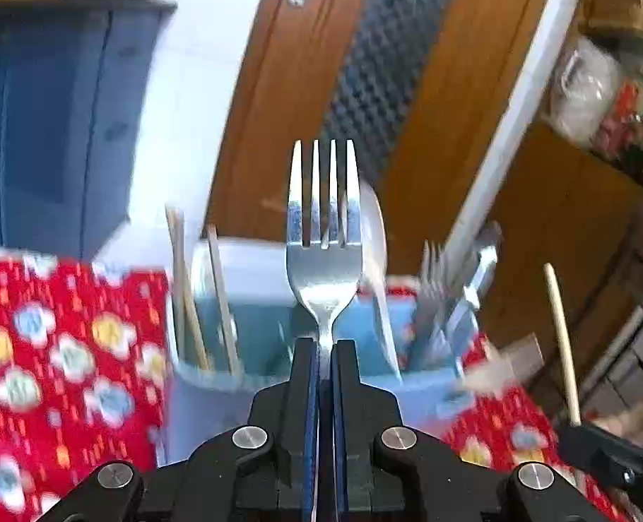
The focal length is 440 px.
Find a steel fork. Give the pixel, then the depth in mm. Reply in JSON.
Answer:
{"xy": [323, 241], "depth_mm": 139}

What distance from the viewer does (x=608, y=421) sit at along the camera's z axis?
1.523 feet

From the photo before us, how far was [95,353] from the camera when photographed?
1.057 feet

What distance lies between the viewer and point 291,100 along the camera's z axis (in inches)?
51.14

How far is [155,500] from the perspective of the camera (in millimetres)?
64

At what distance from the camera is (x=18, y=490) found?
198 millimetres

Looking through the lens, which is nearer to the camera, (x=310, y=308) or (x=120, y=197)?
(x=310, y=308)

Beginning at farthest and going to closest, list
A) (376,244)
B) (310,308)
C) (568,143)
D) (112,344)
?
(568,143)
(112,344)
(376,244)
(310,308)

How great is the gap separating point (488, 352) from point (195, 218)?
1.262 m

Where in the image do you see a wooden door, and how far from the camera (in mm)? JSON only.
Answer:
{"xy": [394, 1], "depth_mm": 1150}

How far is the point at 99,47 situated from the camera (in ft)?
2.669

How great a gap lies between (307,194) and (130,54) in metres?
1.144

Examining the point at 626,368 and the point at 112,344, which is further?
the point at 626,368

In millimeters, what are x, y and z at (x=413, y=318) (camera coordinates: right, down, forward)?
(60, 38, 281)

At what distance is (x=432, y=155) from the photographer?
141.8 cm

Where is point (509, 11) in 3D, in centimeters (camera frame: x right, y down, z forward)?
(61.2, -80.3, 115.4)

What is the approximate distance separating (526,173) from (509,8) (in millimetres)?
553

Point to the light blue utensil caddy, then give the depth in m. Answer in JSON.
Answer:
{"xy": [210, 390], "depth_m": 0.177}

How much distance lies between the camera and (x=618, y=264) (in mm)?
465

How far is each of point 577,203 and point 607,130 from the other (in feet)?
0.717
